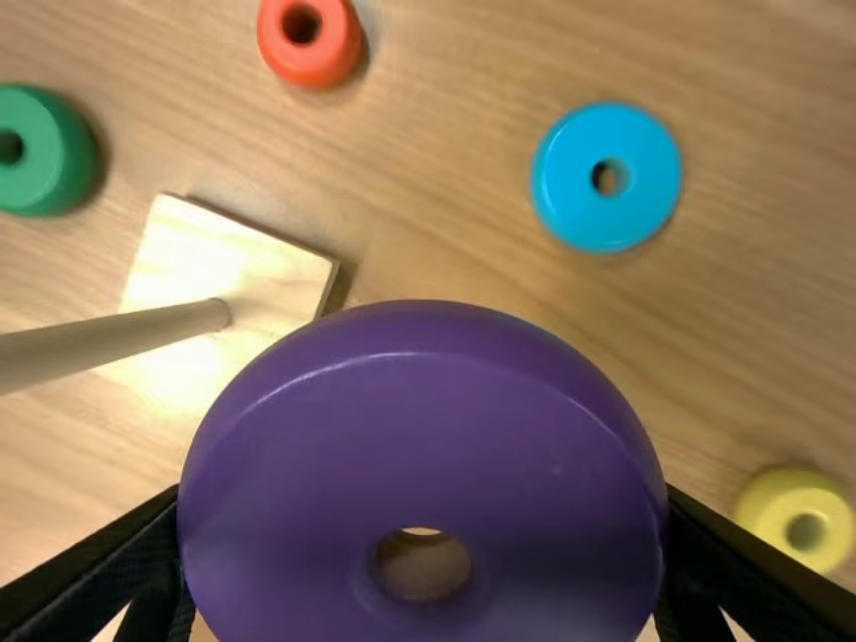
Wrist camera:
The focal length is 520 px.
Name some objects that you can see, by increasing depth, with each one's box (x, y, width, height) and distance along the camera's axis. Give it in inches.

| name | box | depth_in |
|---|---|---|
| blue ring | [531, 102, 151, 151] | 8.4 |
| green ring | [0, 86, 100, 131] | 8.9 |
| red ring | [257, 0, 105, 88] | 9.1 |
| yellow ring | [734, 469, 122, 105] | 9.3 |

